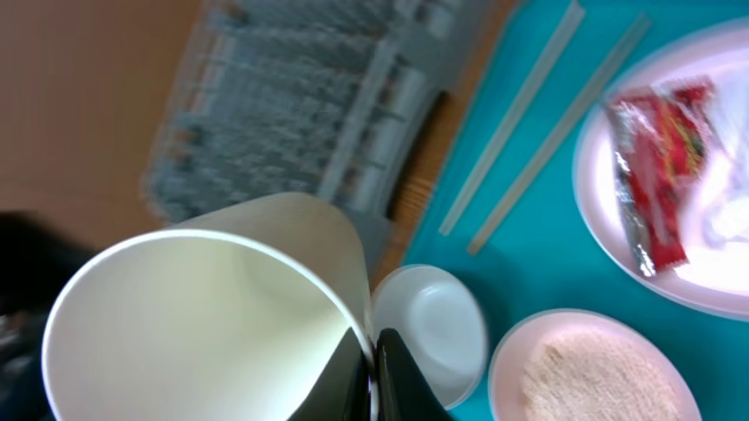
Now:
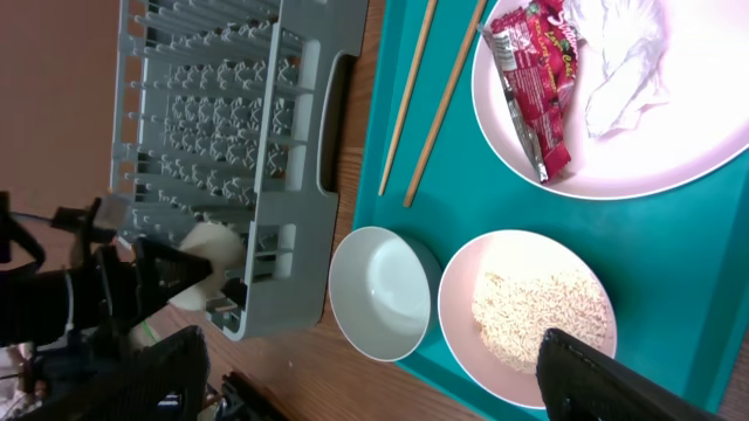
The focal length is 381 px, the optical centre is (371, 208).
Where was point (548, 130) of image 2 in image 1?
[658, 221]
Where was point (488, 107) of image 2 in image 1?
[590, 179]
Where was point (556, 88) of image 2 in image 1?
[675, 181]
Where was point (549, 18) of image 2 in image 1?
[683, 109]
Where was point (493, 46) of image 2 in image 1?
[613, 121]
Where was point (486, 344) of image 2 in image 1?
[529, 420]
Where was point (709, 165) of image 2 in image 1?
out of view
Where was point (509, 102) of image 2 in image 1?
[616, 180]
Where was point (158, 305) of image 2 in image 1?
hidden
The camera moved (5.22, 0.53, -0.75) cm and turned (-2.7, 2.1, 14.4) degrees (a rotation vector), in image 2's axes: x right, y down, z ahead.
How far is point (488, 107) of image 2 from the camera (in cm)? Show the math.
Match in image 1: (590, 179)
Lens distortion: small
Corrected for the turn = (590, 179) rotated by (2.7, -2.1, -14.4) degrees = (558, 110)
Parallax in x = 558 - 488 = 70 px
Pixels from centre = 558 - 371 = 187 px
Depth = (focal length × move right - pixels from centre × move ahead) / parallax = (381 × 5.22 - 187 × (-0.75)) / 70 = (1988.82 - (-140.25)) / 70 = 2129.07 / 70 = 30.4 cm
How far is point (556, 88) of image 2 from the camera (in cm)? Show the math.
Match in image 1: (675, 181)
Lens distortion: small
Corrected for the turn = (675, 181) rotated by (2.7, -2.1, -14.4) degrees = (637, 92)
Parallax in x = 637 - 556 = 81 px
Pixels from centre = 637 - 371 = 266 px
Depth = (focal length × move right - pixels from centre × move ahead) / parallax = (381 × 5.22 - 266 × (-0.75)) / 81 = (1988.82 - (-199.5)) / 81 = 2188.32 / 81 = 27.0 cm
